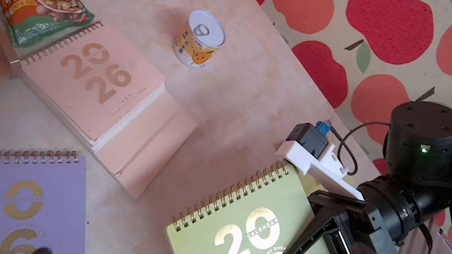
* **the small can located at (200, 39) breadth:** 6.3 centimeters
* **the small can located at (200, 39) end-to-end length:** 9.4 centimeters
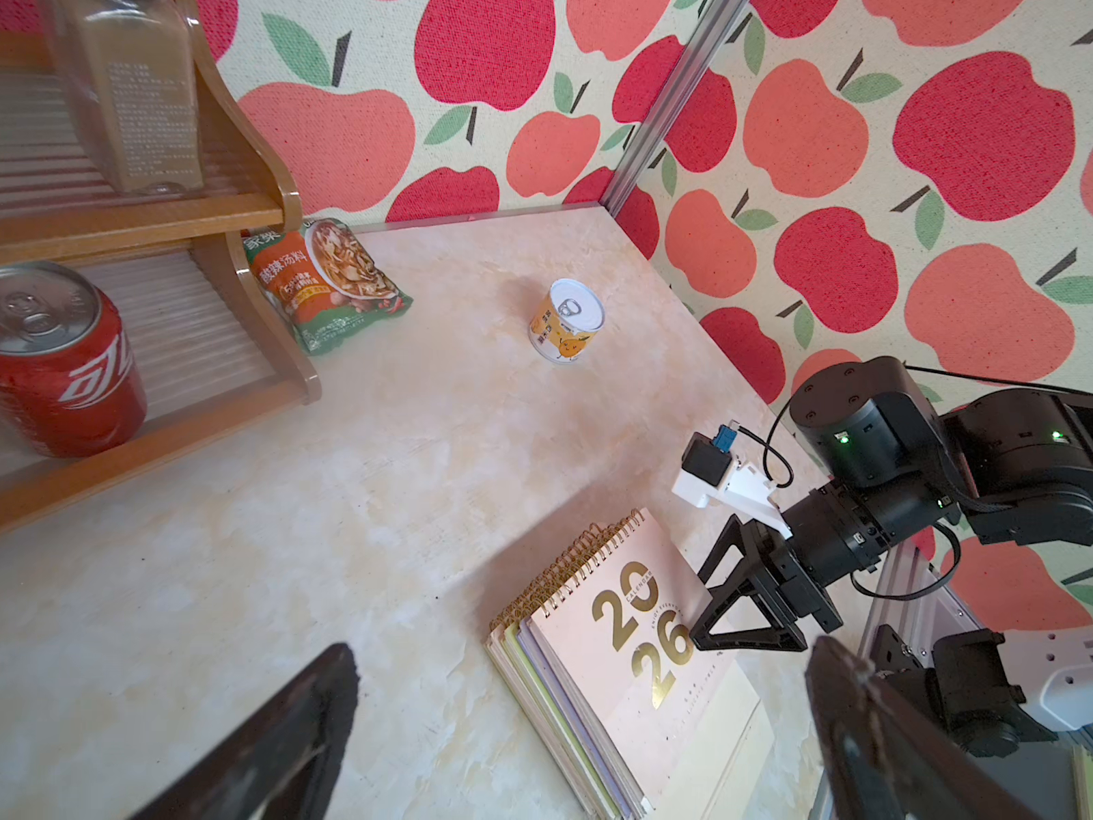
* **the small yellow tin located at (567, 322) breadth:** 6.9 centimeters
